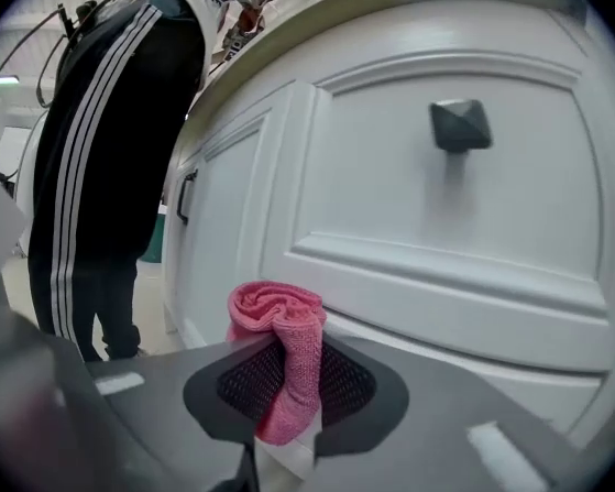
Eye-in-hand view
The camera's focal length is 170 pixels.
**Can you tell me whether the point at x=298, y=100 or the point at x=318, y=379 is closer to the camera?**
point at x=318, y=379

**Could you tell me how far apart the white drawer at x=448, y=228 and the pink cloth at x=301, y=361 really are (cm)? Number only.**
10.9

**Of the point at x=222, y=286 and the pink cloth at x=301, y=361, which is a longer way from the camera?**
point at x=222, y=286

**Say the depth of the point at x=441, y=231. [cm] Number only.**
7.6

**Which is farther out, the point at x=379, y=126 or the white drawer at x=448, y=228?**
point at x=379, y=126

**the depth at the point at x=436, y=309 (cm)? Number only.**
7.3

